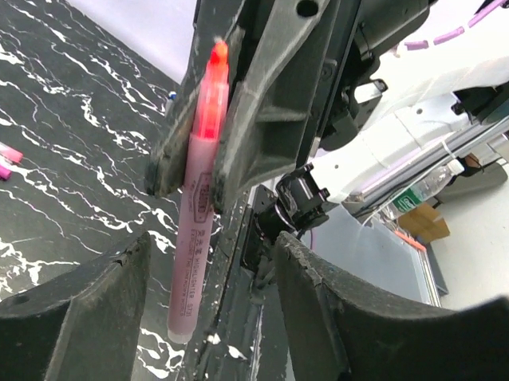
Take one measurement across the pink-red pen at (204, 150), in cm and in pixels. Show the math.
Actual span ≈ 10.9 cm
Edge pixels: (180, 342), (218, 41)
Apparent span = √((218 − 180)² + (342 − 41)²) = 303 px
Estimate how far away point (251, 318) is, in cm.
48.5
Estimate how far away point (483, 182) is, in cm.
246.9
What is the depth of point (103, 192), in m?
0.463
